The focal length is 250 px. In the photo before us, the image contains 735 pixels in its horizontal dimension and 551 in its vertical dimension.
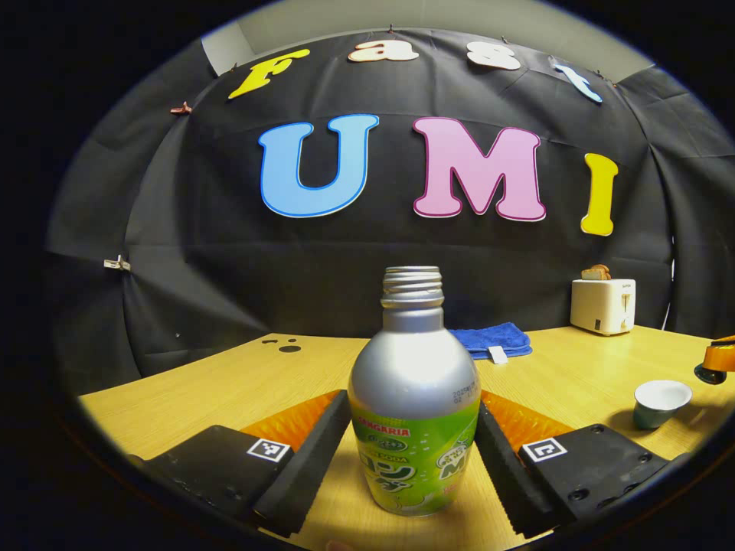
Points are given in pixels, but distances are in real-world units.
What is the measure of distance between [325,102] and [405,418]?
0.72 m

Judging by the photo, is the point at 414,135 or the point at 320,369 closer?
the point at 320,369

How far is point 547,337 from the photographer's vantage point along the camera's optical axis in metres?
0.49

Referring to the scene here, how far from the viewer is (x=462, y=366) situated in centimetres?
8.9

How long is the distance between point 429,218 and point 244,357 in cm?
53.1

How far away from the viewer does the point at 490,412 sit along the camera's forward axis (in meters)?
0.10

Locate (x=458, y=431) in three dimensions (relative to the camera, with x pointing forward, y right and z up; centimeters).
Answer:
(7.8, 3.4, -7.5)

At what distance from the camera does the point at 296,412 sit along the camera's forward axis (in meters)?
0.11

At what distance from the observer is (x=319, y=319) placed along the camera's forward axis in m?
0.59

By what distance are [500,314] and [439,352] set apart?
0.56 meters

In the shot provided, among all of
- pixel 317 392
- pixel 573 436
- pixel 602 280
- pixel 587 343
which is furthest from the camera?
pixel 602 280

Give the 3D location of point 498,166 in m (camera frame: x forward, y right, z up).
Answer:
(0.471, 0.296, 0.300)

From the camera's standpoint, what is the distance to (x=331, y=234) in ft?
1.78

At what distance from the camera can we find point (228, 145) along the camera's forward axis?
20.48 inches

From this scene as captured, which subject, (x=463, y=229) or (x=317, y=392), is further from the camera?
(x=463, y=229)

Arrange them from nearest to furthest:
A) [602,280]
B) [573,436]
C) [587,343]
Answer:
[573,436], [587,343], [602,280]

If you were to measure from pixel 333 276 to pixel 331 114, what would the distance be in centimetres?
46.5

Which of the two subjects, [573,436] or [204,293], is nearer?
[573,436]

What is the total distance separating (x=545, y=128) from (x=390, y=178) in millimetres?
499

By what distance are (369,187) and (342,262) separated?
19.8 cm

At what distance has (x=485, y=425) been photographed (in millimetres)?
89

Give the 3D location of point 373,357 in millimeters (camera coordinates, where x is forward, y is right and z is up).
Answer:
(97, 1, -38)

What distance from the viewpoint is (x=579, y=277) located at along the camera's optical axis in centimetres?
51.5
